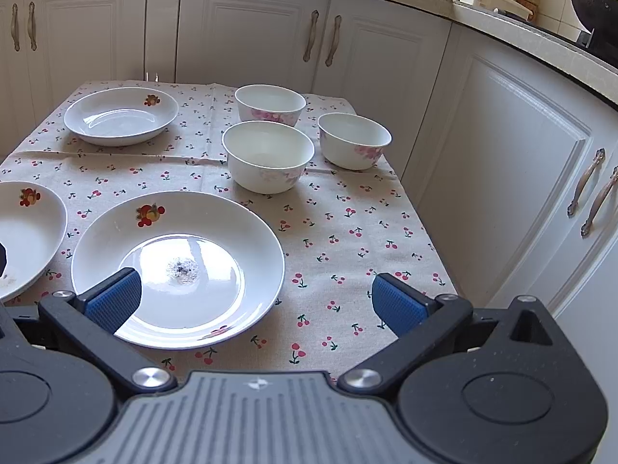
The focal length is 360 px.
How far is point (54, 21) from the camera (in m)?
0.788
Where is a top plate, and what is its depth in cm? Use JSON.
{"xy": [115, 117], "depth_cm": 55.2}
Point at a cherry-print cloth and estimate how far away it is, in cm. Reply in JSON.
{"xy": [343, 226], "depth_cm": 39.8}
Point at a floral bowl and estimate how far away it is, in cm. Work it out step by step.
Pixel: (351, 130)
Endpoints: (319, 132), (383, 151)
Span in the image = √((383 - 319)² + (151 - 132)²) = 67 px
True span ≈ 9.0 cm
Depth = focal length × true span / span in the image = 360 × 9.0 / 67 = 48.4 cm
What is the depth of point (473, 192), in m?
0.792
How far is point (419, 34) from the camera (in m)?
0.871
